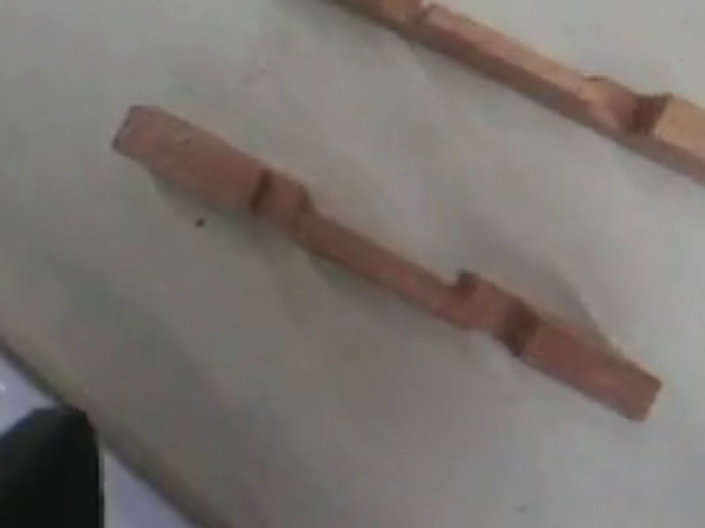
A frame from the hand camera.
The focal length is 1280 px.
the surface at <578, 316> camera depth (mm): 189
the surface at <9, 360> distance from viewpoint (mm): 182
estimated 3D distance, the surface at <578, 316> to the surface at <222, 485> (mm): 57
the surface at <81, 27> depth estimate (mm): 179
